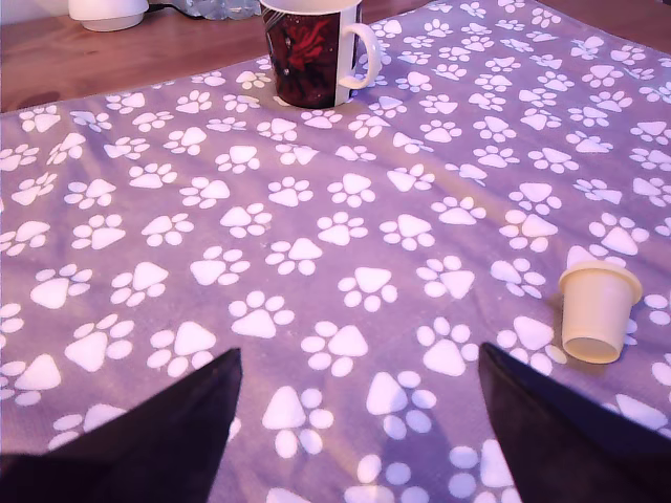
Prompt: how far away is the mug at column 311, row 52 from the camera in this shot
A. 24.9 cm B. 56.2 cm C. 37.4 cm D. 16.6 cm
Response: C

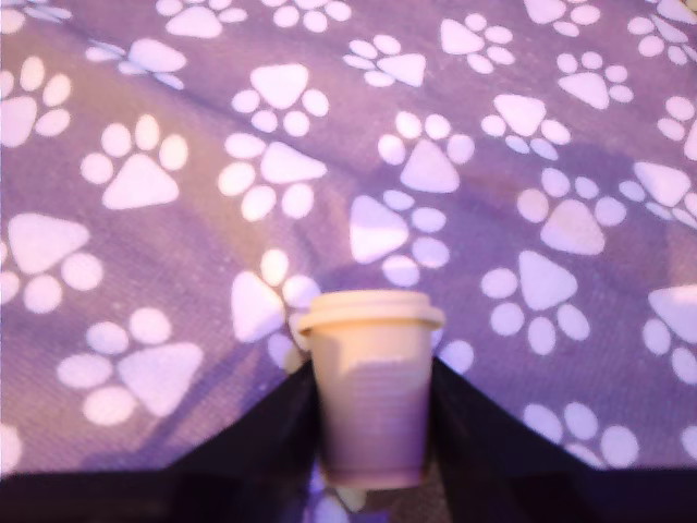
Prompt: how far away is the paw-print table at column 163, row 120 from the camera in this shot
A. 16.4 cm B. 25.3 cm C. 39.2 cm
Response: A

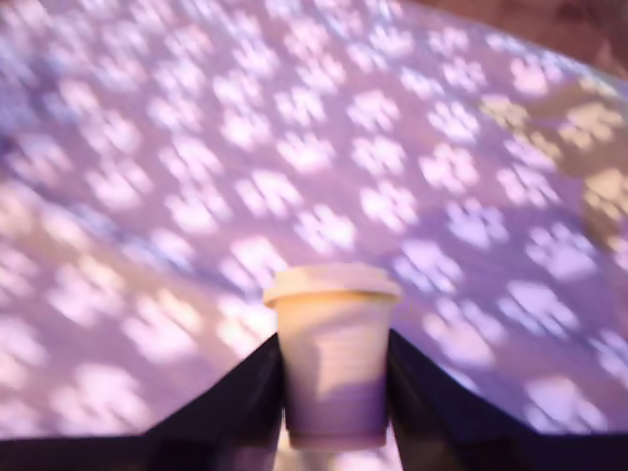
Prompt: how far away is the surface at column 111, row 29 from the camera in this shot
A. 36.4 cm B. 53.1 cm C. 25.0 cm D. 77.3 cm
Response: A

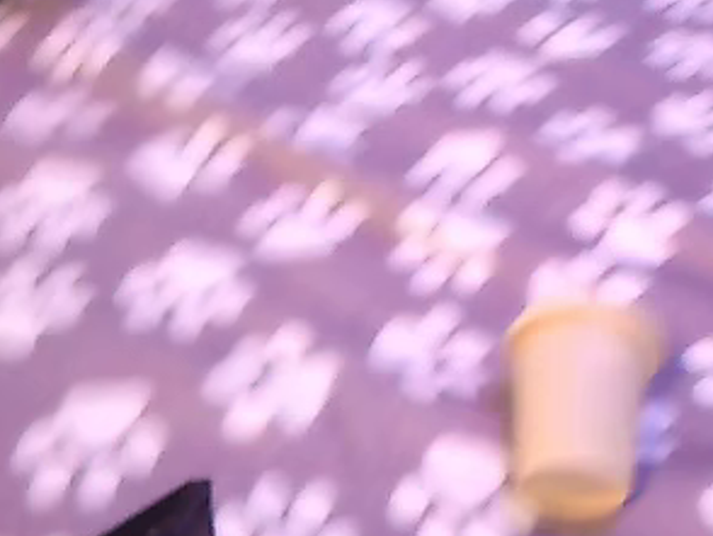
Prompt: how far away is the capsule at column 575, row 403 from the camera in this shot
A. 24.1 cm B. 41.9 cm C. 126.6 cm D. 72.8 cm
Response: A

